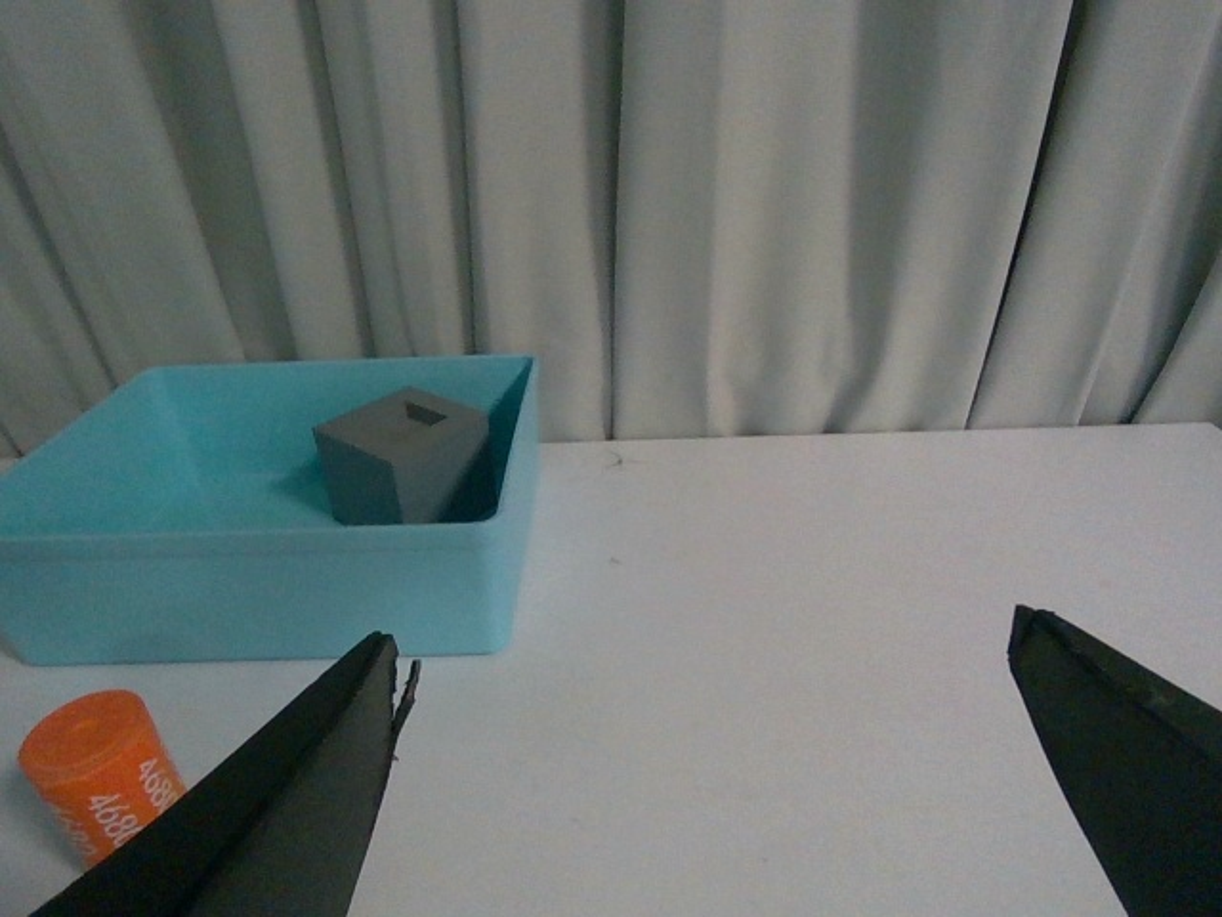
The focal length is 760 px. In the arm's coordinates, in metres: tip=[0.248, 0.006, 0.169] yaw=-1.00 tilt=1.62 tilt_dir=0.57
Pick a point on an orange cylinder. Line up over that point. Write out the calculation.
Orange cylinder: pixel (96, 759)
Going straight down, the gripper lands: below the image
Error right in the image: about -0.225 m
Error up in the image: about 0.138 m
Image right, in the arm's axes = (cos(yaw), sin(yaw)) = (cos(-1.00), sin(-1.00)) = (0.540, -0.841)
Image up, in the arm's axes = (-sin(yaw), cos(yaw)) = (0.841, 0.540)
Move = error right * image right + error up * image up = -0.225 * (0.540, -0.841) + 0.138 * (0.841, 0.540) = (-0.005, 0.264) m
Goal = tip + move = (0.248, 0.006) + (-0.005, 0.264) = (0.243, 0.270) m
Length of the move = sqrt((-0.005)^2 + 0.264^2) = 0.264 m
Lined up to begin with (within 0.02 m)? 0.264 >= 0.02, so no
